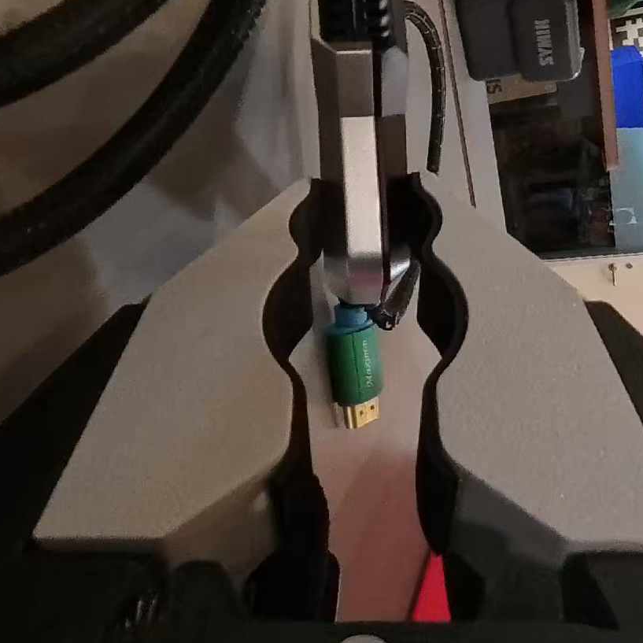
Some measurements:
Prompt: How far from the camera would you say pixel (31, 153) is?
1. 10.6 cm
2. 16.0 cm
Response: 1

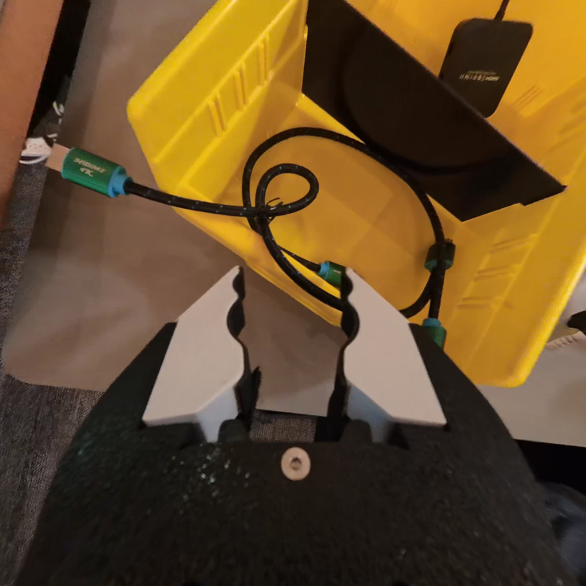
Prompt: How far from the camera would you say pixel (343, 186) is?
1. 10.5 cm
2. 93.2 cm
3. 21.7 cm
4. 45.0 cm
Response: 3

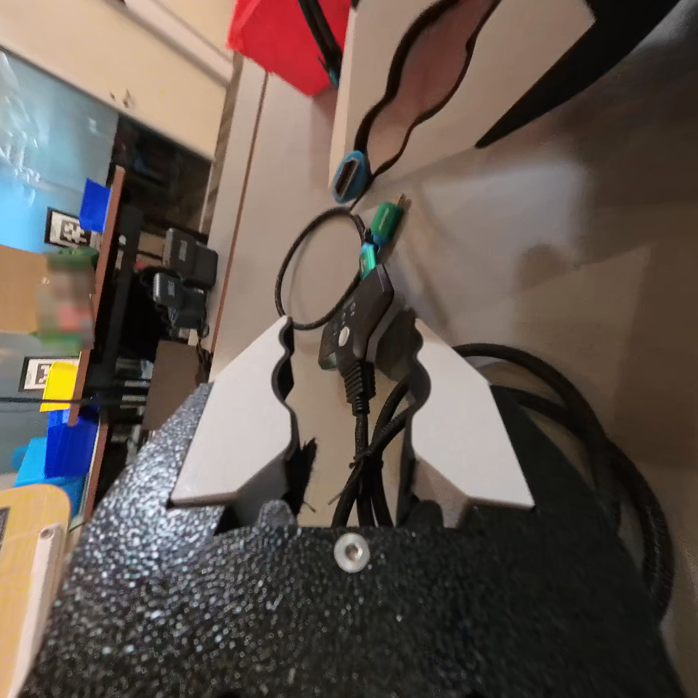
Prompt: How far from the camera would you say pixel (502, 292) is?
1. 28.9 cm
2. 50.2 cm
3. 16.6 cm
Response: 3

